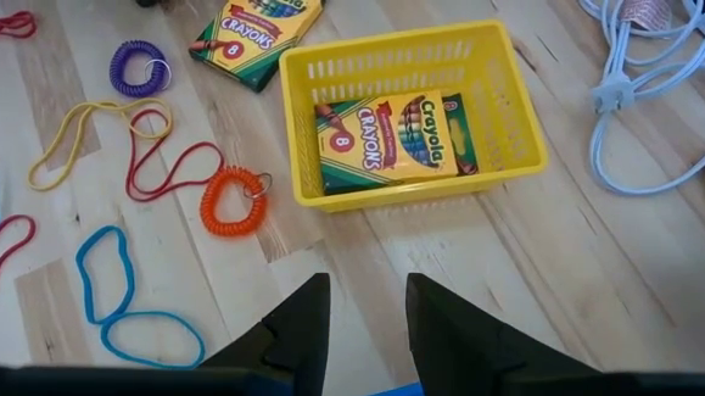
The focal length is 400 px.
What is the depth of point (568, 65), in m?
0.316
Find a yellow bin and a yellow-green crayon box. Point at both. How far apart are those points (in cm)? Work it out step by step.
Yellow bin: at (455, 56), depth: about 28.4 cm
Yellow-green crayon box: at (385, 139), depth: about 29.1 cm
Difference across the image: about 7.7 cm
Depth difference = 29.1 - 28.4 = 0.7 cm
Straight-line distance = sqrt(difference across the image^2 + depth difference^2) = sqrt(7.7^2 + 0.7^2) = 7.7 cm
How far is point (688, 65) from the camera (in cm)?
26.5
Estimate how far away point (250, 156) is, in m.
0.309
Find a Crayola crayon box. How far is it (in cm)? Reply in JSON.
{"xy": [258, 28], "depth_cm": 32.9}
